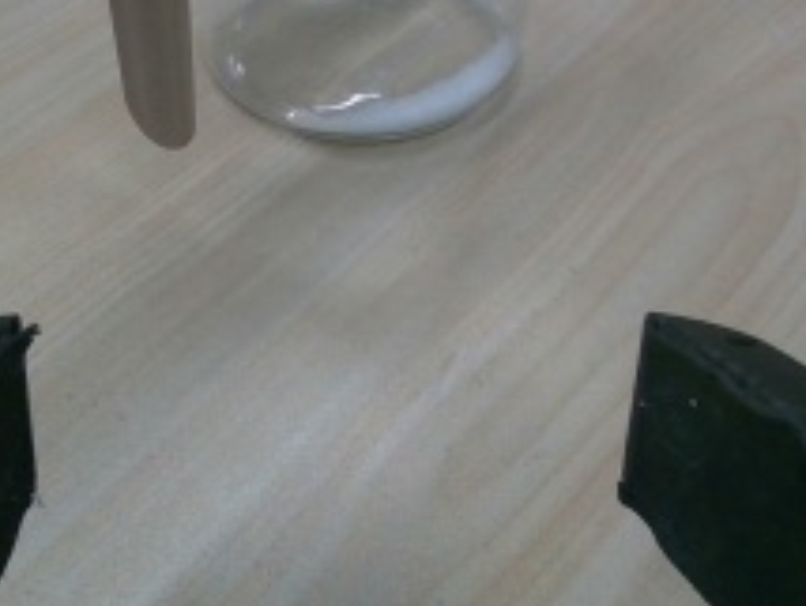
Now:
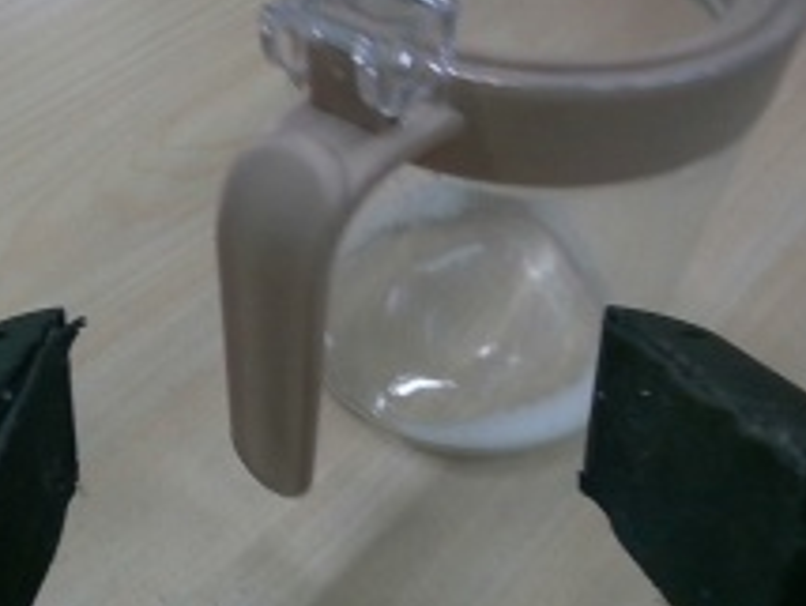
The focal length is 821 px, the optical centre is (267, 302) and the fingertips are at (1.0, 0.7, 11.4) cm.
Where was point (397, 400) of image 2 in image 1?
[296, 107]
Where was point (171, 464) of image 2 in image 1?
[84, 159]
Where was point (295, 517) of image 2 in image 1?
[192, 196]
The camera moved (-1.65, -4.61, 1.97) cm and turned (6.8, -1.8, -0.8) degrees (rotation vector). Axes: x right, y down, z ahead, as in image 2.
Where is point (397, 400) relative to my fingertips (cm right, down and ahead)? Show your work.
Match in image 1: (296, 107)
Lens distortion: small
With the camera's turn undone = (296, 107) rotated by (-6.8, 1.8, 0.8) degrees = (323, 208)
Shift in y = 208 − 400 = -192 px
Pixels from centre = 208 − 302 = -94 px
Depth = (focal length × move down − pixels from centre × move ahead) ÷ shift = (821 × (-4.61) − (-94) × 1.97) ÷ (-192) = (-3784.81 − (-185.18)) ÷ (-192) = -3599.63 ÷ (-192) = 18.7 cm
Right of the camera = (x − centre x) × depth ÷ focal length = (397 − 267) × 18.7 ÷ 821 = 3.0 cm
Down from the camera = (y − centre y) × depth ÷ focal length = (400 − 302) × 18.7 ÷ 821 = 2.2 cm
From the fingertips = (right, down, depth) − fingertips = (3.0, 2.2, 18.7) − (1.0, 0.7, 11.4) = (2.0, 1.5, 7.3) cm
If I closed now, would that point be between the fingertips? no
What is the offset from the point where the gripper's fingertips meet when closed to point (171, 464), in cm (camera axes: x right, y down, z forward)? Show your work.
Match in image 1: (84, 159)
Lens distortion: small
With the camera's turn undone = (84, 159) rotated by (-6.8, 1.8, 0.8) degrees = (114, 256)
Shift in y = 256 − 464 = -208 px
Pixels from centre = 256 − 302 = -46 px
Depth = (focal length × move down − pixels from centre × move ahead) ÷ shift = (821 × (-4.61) − (-46) × 1.97) ÷ (-208) = (-3784.81 − (-90.62)) ÷ (-208) = -3694.19 ÷ (-208) = 17.8 cm
Right of the camera = (x − centre x) × depth ÷ focal length = (171 − 267) × 17.8 ÷ 821 = -2.1 cm
Down from the camera = (y − centre y) × depth ÷ focal length = (464 − 302) × 17.8 ÷ 821 = 3.5 cm
From the fingertips = (right, down, depth) − fingertips = (-2.1, 3.5, 17.8) − (1.0, 0.7, 11.4) = (-3.1, 2.8, 6.4) cm
If I closed now, would that point be between the fingertips? no
